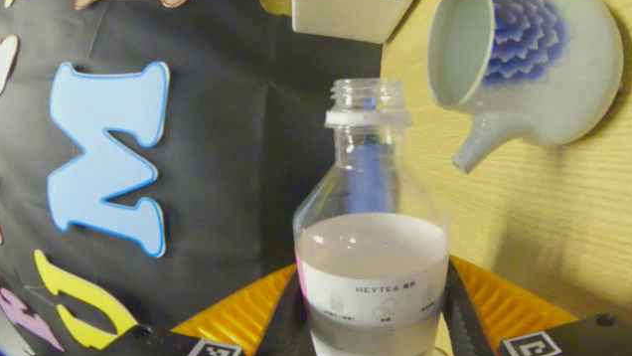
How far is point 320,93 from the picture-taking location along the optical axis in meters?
0.494

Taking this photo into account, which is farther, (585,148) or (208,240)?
(208,240)

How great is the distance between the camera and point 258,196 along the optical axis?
1.705ft

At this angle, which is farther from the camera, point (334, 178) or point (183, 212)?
point (183, 212)

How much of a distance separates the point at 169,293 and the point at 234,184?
287 mm

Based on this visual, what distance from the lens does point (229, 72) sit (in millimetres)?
462

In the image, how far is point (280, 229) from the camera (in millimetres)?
524

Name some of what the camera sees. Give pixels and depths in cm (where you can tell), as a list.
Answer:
- bottle (372, 241): 10.4 cm
- teapot (523, 57)

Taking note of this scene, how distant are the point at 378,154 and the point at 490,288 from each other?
7.6 centimetres

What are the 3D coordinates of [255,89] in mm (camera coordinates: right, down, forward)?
(-98, -155, 477)

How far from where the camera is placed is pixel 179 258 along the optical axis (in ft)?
1.712

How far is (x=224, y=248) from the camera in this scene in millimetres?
525

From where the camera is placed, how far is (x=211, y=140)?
499mm

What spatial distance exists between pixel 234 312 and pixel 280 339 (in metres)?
0.022

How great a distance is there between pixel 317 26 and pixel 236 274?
1.598ft

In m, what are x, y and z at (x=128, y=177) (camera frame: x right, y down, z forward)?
(-0.332, 0.013, 0.493)

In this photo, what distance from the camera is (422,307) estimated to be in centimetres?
10.6
